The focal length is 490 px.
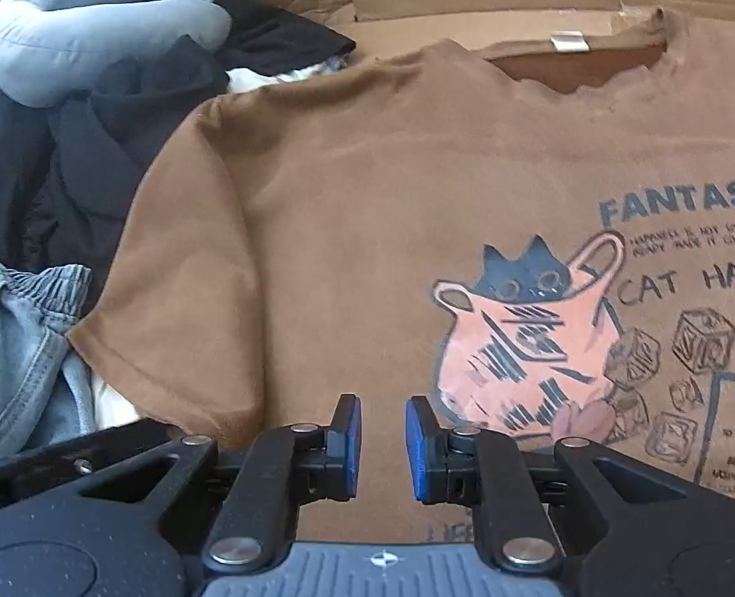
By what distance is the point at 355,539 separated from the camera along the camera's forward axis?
0.203 metres

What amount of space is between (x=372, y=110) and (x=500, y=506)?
324 millimetres

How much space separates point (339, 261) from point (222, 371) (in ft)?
0.295

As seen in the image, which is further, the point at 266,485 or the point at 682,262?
the point at 682,262

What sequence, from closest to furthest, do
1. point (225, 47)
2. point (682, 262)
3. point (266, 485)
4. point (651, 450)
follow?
1. point (266, 485)
2. point (651, 450)
3. point (682, 262)
4. point (225, 47)

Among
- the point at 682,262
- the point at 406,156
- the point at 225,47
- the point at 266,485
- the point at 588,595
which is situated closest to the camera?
the point at 588,595

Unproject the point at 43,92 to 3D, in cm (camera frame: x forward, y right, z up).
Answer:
(36.4, -30.2, 18.8)

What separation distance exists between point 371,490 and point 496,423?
0.063 metres

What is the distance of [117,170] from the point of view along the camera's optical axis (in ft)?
1.066

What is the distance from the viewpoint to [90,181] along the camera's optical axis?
0.335 m

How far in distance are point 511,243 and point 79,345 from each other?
0.854 feet

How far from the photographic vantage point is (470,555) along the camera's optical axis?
57mm

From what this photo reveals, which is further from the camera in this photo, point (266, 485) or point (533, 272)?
point (533, 272)

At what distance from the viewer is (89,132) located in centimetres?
33.9

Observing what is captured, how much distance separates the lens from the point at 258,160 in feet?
1.105

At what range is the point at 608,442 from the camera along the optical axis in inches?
7.32

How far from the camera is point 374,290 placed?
0.265 metres

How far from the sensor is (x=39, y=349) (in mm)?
277

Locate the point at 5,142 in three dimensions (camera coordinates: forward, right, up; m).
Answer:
(0.378, -0.357, 0.150)

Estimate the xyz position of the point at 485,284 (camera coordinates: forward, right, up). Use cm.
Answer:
(24.6, 5.9, 0.7)

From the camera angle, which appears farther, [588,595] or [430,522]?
[430,522]

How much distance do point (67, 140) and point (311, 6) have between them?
35.3 centimetres

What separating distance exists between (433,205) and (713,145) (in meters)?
0.175
